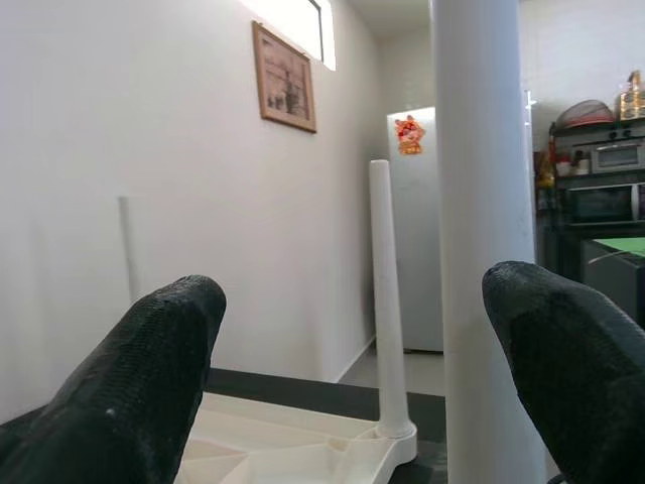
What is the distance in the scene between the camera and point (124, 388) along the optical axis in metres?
0.060

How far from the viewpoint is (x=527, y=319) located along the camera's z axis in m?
0.076

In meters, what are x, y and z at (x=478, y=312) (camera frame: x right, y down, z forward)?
(0.038, 0.018, 0.101)

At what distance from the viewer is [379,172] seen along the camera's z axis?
420mm

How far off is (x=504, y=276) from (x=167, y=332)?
0.068m

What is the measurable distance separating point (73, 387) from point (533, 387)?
0.078 meters

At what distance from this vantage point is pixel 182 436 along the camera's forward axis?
73 mm

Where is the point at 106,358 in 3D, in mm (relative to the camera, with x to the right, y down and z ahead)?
(-34, 18, 64)

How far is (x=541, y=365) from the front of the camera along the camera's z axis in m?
0.074

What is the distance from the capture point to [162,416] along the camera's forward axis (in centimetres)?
6.5

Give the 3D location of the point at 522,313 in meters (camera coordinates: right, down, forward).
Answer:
(0.037, 0.014, 0.078)

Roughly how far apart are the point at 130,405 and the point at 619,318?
78 mm

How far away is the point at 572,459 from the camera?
6.6 centimetres

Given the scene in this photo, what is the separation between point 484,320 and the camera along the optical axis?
102mm

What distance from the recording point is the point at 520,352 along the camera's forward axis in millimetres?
78
